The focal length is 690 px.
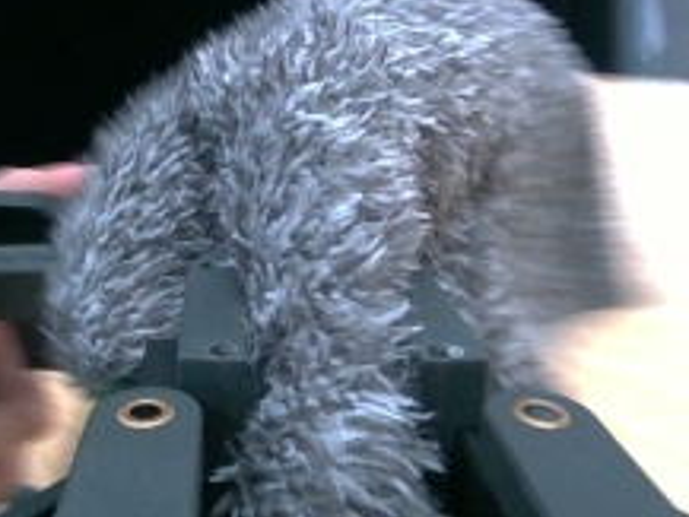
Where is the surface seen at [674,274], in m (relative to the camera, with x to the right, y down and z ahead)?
(0.154, 0.008, 0.350)

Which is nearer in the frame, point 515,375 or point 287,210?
point 287,210

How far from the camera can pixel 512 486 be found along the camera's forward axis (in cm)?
6.7

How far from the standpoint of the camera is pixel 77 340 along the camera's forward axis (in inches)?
4.12

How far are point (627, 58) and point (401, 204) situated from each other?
1.596 meters

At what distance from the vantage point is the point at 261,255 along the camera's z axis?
0.286 feet

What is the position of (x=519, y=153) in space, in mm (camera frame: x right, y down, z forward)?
(31, -19, 130)

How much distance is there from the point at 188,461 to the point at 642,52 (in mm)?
1776

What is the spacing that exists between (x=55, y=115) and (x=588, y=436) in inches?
38.06

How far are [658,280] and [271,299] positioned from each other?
0.306 metres

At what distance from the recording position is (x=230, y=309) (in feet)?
0.282

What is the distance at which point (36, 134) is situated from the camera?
35.11 inches

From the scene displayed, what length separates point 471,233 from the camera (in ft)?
0.390

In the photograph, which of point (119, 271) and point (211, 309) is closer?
point (211, 309)

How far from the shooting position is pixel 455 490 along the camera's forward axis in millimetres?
78

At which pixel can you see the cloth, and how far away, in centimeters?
[338, 248], 8.6 centimeters

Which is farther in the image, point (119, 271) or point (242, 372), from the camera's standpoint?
point (119, 271)

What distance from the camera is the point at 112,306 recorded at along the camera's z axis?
0.339 ft
